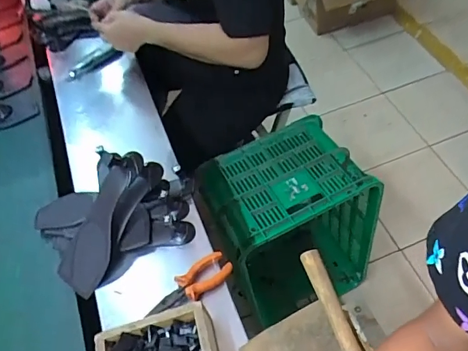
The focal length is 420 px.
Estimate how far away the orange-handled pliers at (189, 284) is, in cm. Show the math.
Opposite edges: (147, 316), (230, 261)
Actual span parallel to the image plane ≈ 15.5 cm
Span in the image = √((230 − 147)² + (316 − 261)²) = 100 px
Distance = focal length × actual span ÷ span in the image = 420 × 15.5 ÷ 100 = 65.1 cm
